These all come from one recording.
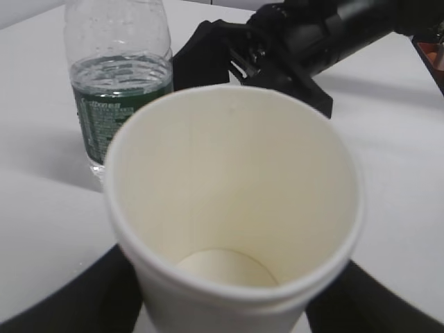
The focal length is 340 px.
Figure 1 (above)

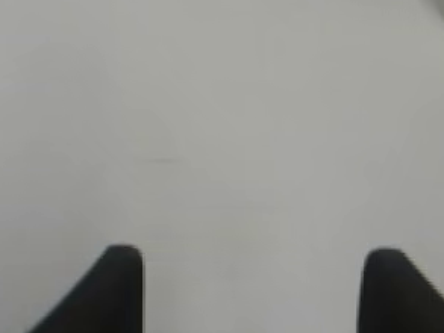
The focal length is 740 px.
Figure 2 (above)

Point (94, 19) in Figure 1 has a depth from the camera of 176 millimetres.
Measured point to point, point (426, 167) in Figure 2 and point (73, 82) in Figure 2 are 205 millimetres apart.
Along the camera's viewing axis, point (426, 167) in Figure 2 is 414 millimetres out.
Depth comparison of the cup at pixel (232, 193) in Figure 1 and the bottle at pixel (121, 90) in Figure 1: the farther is the bottle.
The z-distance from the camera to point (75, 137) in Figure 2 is 408 millimetres.
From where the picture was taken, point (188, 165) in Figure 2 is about 403 millimetres away.
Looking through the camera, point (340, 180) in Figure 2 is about 405 millimetres away.
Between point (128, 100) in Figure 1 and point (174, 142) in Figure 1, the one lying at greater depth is point (128, 100) in Figure 1.
